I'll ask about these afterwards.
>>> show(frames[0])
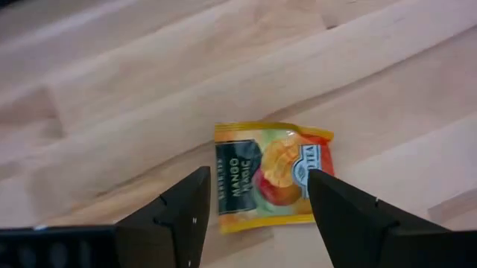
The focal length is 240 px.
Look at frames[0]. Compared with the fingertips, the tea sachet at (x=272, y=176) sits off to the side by 1cm right.
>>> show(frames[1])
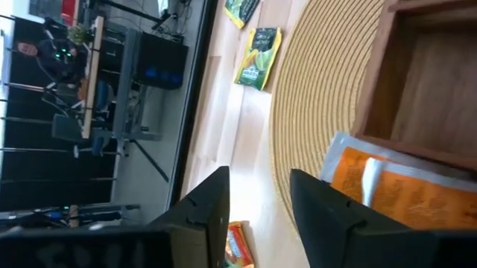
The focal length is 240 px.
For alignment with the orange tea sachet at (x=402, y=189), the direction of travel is right.
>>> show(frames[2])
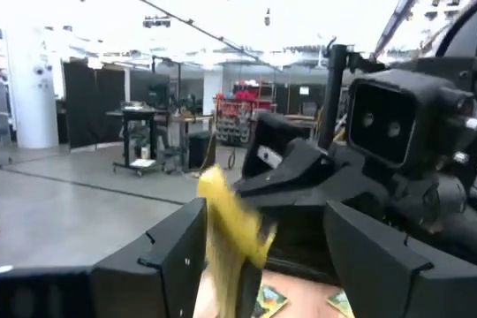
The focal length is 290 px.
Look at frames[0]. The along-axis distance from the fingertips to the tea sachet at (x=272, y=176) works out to 3cm.
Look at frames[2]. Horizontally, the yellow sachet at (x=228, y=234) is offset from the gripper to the left.
